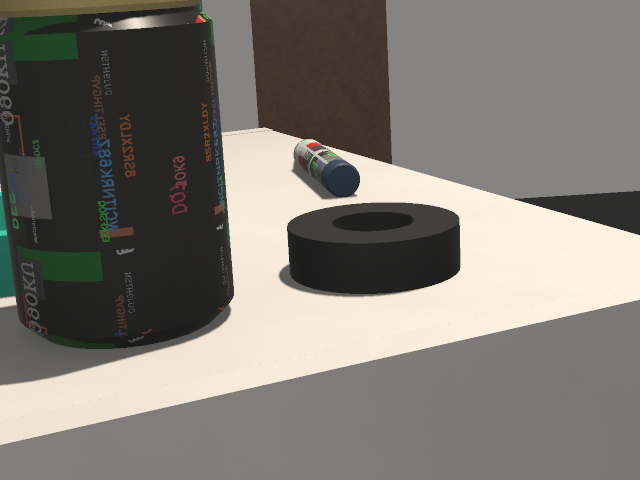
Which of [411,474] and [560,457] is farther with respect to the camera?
[560,457]

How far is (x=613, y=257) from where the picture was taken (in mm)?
398

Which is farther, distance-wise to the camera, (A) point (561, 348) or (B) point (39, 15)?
(A) point (561, 348)

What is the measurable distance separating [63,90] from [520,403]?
0.174 meters

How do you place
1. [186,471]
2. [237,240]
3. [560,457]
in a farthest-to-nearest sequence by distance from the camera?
[237,240]
[560,457]
[186,471]

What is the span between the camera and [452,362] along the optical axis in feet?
1.043

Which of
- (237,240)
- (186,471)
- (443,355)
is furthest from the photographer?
(237,240)

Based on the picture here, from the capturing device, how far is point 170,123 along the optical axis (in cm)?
31.4

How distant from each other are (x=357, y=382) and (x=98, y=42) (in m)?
0.126

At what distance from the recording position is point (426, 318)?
341 millimetres

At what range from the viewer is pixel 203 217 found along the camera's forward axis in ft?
1.081

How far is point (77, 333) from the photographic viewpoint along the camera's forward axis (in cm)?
32.2

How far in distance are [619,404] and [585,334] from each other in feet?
0.106

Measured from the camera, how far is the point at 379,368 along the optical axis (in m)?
0.307

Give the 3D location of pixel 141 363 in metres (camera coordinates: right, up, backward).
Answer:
(-0.055, -0.038, -0.315)

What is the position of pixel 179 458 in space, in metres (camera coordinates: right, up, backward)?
(-0.039, -0.061, -0.285)

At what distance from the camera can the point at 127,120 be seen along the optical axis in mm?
307

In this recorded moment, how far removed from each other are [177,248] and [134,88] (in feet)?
0.171

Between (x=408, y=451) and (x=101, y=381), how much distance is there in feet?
0.316

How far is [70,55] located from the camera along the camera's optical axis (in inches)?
11.79

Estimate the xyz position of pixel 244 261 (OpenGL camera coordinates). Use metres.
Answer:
(-0.031, -0.009, -0.422)

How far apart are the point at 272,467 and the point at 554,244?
0.178 metres

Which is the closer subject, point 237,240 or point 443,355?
point 443,355
